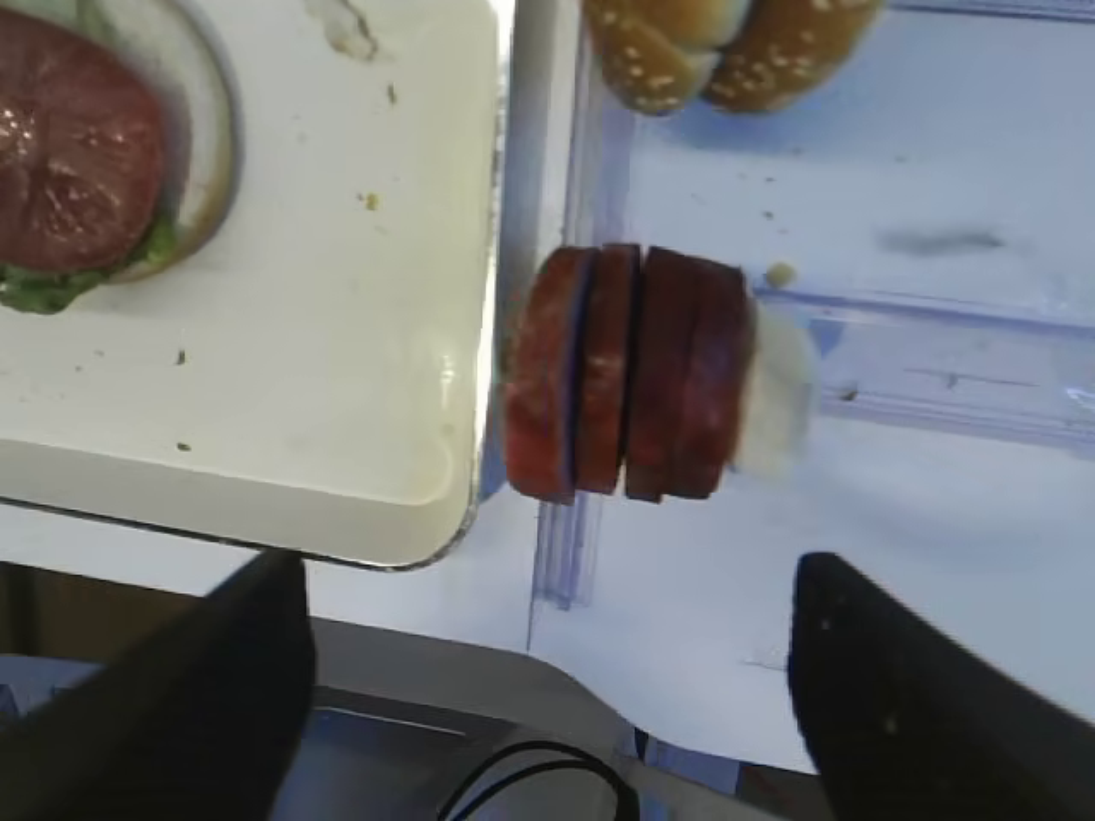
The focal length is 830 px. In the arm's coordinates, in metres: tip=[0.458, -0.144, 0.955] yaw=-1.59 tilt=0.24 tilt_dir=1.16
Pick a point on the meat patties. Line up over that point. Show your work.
Meat patties: pixel (604, 375)
Spot straight below the gripper: (619, 442)
Error right in the picture ≈ -0.004 m
Error up in the picture ≈ 0.016 m
Picture right, in the arm's axes = (cos(yaw), sin(yaw)) = (cos(-1.59), sin(-1.59)) = (-0.019, -1.000)
Picture up, in the arm's axes = (-sin(yaw), cos(yaw)) = (1.000, -0.019)
Move = error right * picture right + error up * picture up = -0.004 * (-0.019, -1.000) + 0.016 * (1.000, -0.019) = (0.016, 0.004) m
Goal = tip + move = (0.458, -0.144) + (0.016, 0.004) = (0.474, -0.140) m
Distance to move = sqrt(0.016^2 + 0.004^2) = 0.016 m
Lined up already (within 0.02 m)? 0.016 < 0.02, so yes
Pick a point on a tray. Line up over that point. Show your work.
Tray: pixel (310, 496)
Spot straight below the gripper: (619, 442)
Error right in the picture ≈ -0.106 m
Error up in the picture ≈ -0.047 m
Picture right, in the arm's axes = (cos(yaw), sin(yaw)) = (cos(-1.59), sin(-1.59)) = (-0.019, -1.000)
Picture up, in the arm's axes = (-sin(yaw), cos(yaw)) = (1.000, -0.019)
Move = error right * picture right + error up * picture up = -0.106 * (-0.019, -1.000) + (-0.047) * (1.000, -0.019) = (-0.045, 0.107) m
Goal = tip + move = (0.458, -0.144) + (-0.045, 0.107) = (0.413, -0.037) m
Distance to move = sqrt((-0.045)^2 + 0.107^2) = 0.116 m
Lined up already (within 0.02 m)? 0.116 >= 0.02, so no
